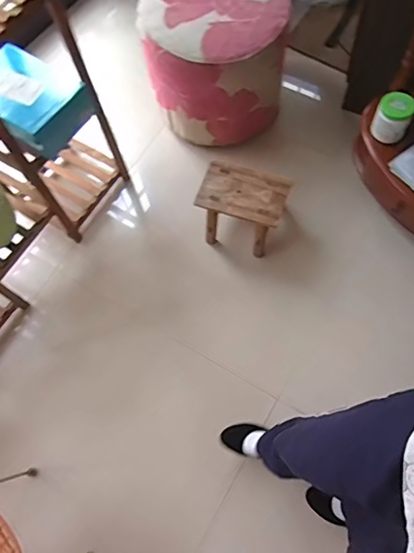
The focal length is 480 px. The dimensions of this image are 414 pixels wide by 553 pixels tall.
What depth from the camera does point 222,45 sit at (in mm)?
1283

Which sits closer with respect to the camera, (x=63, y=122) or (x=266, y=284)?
(x=63, y=122)

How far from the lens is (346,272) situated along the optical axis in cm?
146.8

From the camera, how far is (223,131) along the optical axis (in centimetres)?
152.4

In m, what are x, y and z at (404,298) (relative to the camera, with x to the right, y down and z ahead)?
(0.591, 0.065, 1.416)

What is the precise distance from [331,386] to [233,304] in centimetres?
37.5

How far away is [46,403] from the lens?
54.15 inches

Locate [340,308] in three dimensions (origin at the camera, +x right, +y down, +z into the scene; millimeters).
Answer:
(406, 99, 1451)

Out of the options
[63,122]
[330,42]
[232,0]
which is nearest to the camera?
[63,122]

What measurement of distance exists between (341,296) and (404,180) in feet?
1.240

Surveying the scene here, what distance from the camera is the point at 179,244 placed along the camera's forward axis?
1.481 m

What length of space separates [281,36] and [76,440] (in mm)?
1277

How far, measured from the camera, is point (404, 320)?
1.408 meters

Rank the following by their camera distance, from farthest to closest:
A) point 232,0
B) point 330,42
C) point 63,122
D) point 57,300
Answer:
point 330,42, point 57,300, point 232,0, point 63,122

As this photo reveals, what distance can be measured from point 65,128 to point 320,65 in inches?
39.50

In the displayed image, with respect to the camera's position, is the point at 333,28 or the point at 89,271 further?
the point at 333,28

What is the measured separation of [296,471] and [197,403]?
68.4cm

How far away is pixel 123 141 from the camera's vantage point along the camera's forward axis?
2156mm

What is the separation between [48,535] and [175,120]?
4.077ft

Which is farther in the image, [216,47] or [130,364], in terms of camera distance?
[130,364]

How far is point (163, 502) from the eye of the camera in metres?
1.392

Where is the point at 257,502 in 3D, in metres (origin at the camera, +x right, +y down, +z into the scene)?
(0.152, 0.679, 1.433)

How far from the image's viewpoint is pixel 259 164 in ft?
5.440
